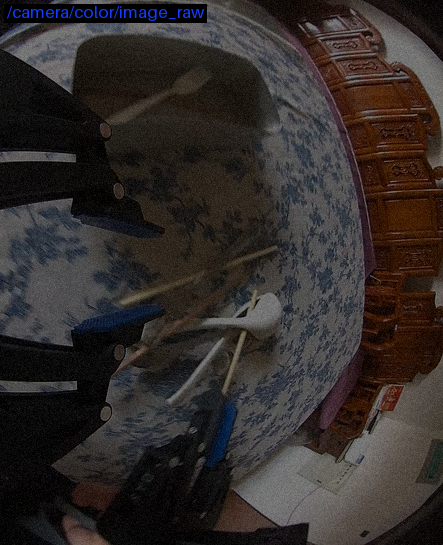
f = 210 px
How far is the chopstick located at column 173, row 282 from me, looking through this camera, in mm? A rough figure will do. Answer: 185 millimetres.
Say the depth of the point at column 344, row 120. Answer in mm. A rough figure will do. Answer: About 761 millimetres.
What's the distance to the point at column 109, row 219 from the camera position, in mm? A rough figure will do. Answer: Somewhere near 77 millimetres.
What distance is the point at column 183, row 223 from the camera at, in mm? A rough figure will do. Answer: I'd say 187 millimetres.
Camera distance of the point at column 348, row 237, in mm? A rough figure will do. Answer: Somewhere near 410 millimetres.
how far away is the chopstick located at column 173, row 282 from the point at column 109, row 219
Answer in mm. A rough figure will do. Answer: Around 113 millimetres, point to point.
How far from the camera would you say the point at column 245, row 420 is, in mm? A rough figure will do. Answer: I'd say 258 millimetres.
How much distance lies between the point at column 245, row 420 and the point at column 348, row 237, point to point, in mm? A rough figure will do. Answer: My estimate is 436 millimetres.
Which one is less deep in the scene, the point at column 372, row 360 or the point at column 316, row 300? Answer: It's the point at column 316, row 300.
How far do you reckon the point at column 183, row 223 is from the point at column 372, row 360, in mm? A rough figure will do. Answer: approx 1546 millimetres
